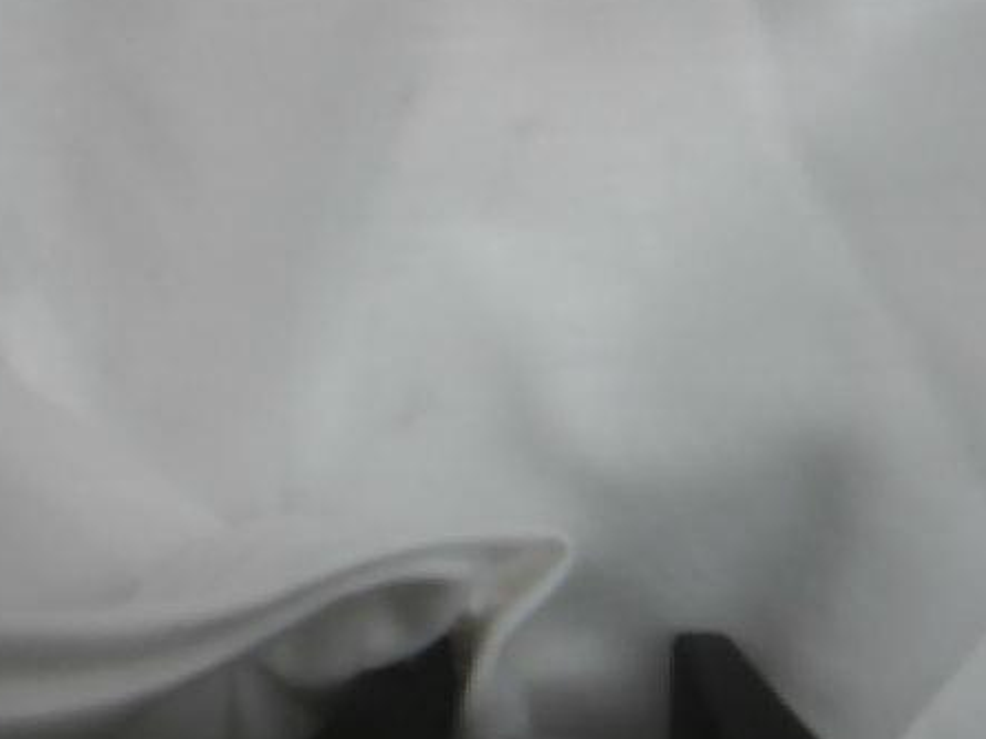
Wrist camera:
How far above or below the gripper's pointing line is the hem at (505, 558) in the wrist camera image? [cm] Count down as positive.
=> -1.1
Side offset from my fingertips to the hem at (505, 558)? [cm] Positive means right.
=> -0.8
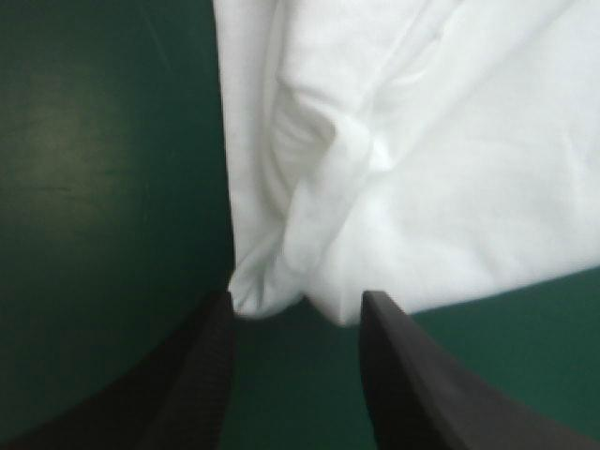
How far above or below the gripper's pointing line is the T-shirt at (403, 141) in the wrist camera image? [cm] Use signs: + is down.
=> -4.0
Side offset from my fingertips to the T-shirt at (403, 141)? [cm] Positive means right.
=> +3.0
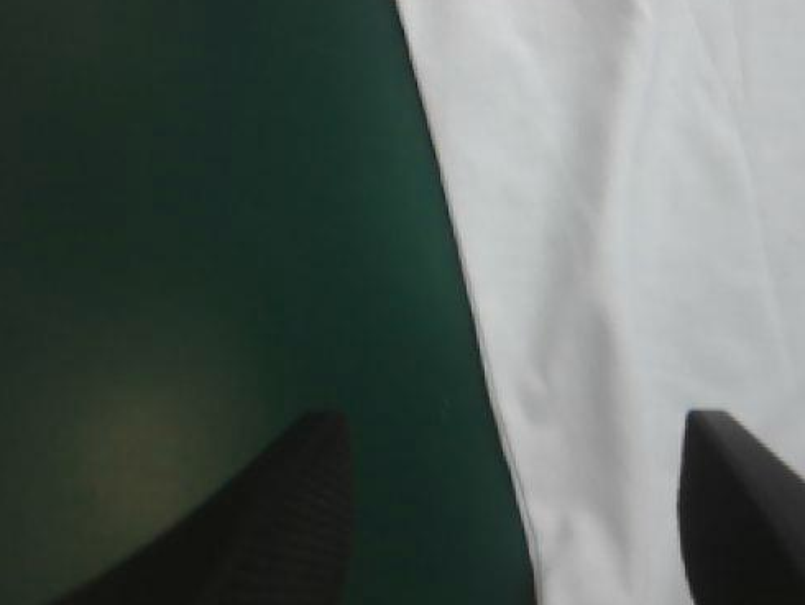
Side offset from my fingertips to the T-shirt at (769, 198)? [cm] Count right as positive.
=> +9.7
